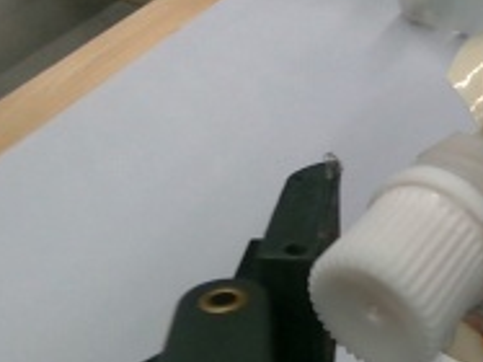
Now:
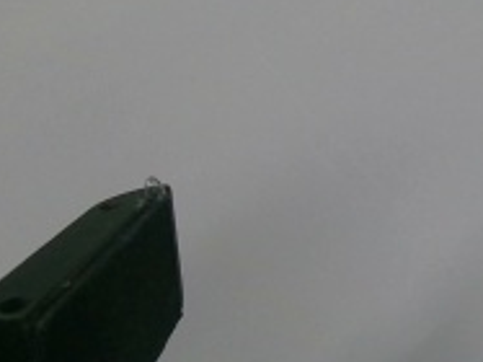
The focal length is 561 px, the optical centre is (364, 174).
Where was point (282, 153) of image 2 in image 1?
out of view
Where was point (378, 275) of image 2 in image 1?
out of view
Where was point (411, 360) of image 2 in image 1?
out of view
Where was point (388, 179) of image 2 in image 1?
out of view
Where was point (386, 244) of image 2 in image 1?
out of view
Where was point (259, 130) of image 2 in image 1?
out of view
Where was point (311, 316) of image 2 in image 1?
out of view
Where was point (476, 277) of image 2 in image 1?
out of view
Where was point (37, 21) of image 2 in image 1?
out of view
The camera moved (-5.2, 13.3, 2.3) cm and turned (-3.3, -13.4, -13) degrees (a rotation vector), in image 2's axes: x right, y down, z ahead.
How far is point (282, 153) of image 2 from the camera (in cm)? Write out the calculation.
Match in image 1: out of view, so can't triangulate
Estimated depth ≈ 21.6 cm
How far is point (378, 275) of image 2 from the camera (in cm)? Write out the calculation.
Match in image 1: out of view, so can't triangulate
Estimated depth ≈ 17.8 cm
